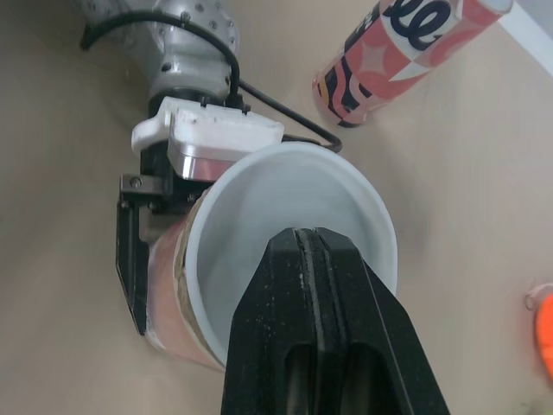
How far off is pixel (301,235) from whoever took this picture?
It's roughly 87 mm from the lens.

How far off is pixel (284,301) from whoever took this picture?
It's roughly 62 mm from the lens.

How far off is pixel (370,121) from whoever took this picture?
It's roughly 341 mm from the lens.

